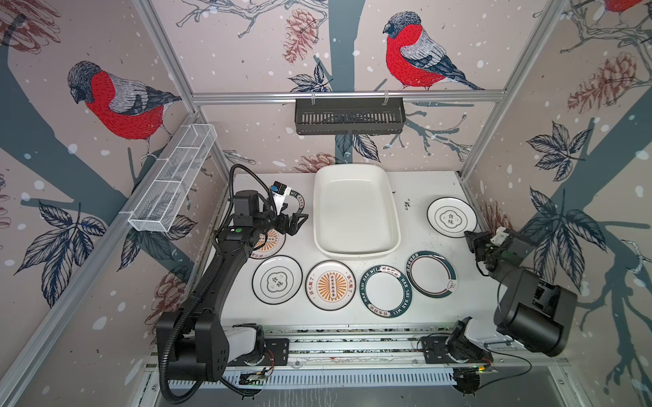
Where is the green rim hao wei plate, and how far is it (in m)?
(386, 290), 0.863 m
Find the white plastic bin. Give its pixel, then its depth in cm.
(356, 217), 105.8 cm
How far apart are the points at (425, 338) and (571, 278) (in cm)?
44.3
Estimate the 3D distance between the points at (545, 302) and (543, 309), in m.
0.01
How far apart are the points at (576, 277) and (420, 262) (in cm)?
42.3
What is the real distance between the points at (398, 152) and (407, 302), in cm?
67.3
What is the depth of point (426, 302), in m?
0.84
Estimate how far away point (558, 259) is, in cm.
73.4
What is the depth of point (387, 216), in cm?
105.6
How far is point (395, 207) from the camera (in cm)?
98.9
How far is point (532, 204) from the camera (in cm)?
82.0
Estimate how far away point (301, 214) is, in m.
0.75
